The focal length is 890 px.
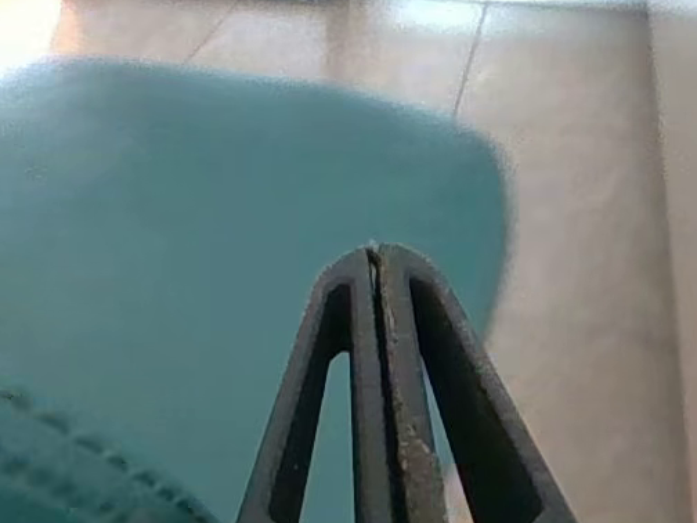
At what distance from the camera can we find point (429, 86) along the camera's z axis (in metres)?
1.897

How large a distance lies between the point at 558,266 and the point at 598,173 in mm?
317

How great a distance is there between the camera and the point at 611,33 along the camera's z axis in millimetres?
2172

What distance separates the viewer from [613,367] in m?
1.187

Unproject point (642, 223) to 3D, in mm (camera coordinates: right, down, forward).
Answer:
(479, -61, 1480)

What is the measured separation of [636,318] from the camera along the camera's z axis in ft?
4.172

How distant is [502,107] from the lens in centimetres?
182.2

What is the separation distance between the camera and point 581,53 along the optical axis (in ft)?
6.757

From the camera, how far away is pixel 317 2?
2.290 meters

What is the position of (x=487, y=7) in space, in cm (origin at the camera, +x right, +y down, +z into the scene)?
(34.8, -64.0, 229.3)

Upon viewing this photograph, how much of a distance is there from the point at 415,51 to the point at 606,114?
47.3 centimetres

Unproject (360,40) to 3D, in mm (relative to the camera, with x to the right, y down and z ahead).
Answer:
(24, -511, 2092)

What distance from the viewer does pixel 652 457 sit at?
1.059 m

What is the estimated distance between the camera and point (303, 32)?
6.990ft
